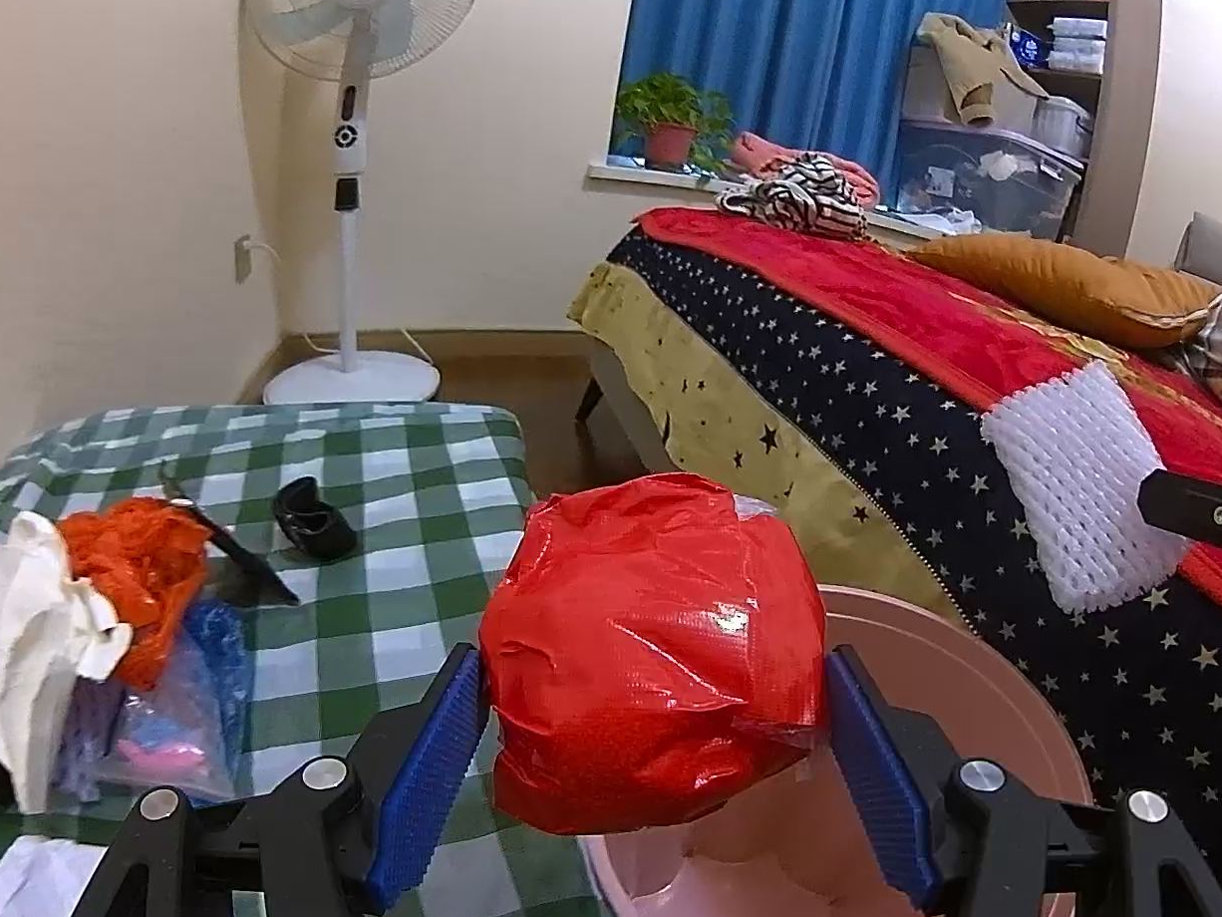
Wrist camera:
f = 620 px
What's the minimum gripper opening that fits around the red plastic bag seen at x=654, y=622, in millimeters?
65 millimeters
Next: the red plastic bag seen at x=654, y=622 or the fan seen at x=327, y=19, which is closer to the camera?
the red plastic bag
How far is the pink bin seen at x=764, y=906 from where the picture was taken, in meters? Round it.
0.42 meters
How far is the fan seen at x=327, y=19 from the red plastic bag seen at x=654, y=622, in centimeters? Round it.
120 centimeters
